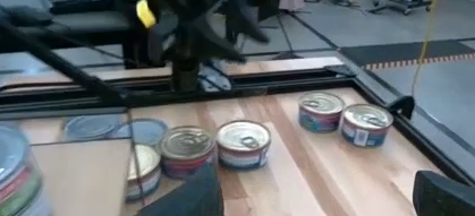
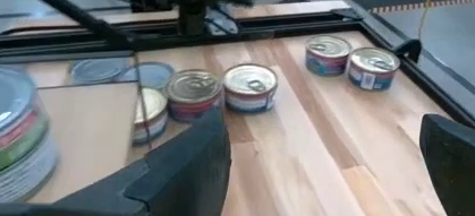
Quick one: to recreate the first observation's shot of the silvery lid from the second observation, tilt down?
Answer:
no
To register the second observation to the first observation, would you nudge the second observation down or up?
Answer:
down
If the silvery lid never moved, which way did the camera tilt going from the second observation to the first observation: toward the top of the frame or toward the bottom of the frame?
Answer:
toward the top of the frame
